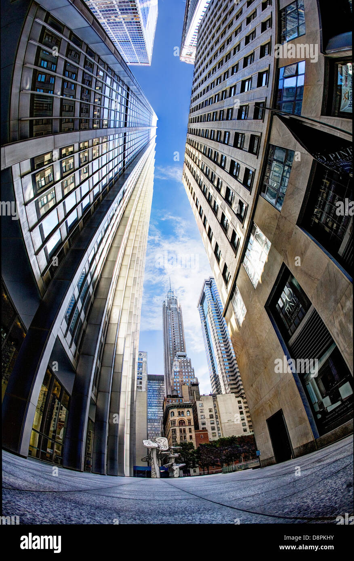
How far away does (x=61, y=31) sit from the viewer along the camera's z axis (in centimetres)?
1538

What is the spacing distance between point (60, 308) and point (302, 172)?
16.7 meters

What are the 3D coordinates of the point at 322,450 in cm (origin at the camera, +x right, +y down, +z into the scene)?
(584, 683, 946)

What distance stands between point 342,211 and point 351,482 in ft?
40.2

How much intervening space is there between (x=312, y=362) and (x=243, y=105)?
76.1 ft

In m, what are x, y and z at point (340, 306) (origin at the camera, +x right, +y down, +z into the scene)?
(7.15, 1.12, 10.27)

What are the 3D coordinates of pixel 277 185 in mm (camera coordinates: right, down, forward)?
(7038, -6668, 16562)

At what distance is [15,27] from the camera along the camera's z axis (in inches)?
461

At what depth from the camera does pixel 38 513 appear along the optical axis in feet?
8.42

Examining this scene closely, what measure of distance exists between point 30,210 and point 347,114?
1683 cm

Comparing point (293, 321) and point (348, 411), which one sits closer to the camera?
point (348, 411)

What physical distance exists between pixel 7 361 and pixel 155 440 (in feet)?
110

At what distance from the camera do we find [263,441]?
1862cm

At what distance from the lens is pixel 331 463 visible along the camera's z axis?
4.43m

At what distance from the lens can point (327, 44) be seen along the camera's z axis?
12.4 meters

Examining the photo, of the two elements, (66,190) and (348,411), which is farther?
(66,190)

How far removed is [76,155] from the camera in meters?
18.4

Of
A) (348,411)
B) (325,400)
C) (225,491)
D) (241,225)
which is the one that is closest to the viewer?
(225,491)

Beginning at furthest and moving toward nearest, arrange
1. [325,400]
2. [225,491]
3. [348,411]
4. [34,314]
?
[34,314] > [325,400] > [348,411] > [225,491]

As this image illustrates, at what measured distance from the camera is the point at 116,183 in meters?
32.2

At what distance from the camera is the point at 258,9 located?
21.6 meters

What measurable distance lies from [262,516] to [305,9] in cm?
2290

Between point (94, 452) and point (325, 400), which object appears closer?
point (325, 400)
